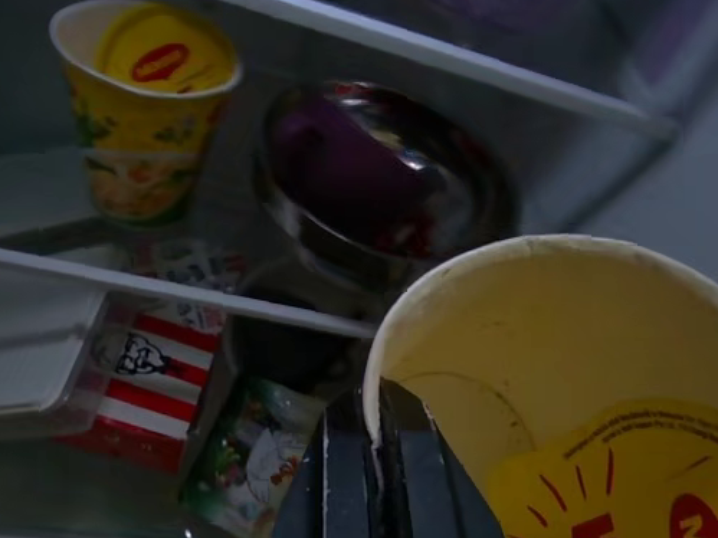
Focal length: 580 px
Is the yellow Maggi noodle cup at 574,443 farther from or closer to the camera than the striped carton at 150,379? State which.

closer

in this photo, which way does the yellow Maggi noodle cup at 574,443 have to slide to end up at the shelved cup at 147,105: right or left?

left

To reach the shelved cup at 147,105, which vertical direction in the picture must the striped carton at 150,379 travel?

up

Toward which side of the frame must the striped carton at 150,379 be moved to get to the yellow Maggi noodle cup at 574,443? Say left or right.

right

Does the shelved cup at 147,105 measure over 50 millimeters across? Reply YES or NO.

YES

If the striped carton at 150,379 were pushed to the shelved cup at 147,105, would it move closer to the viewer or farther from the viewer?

closer

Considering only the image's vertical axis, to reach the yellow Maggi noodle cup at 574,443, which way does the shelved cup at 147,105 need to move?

down

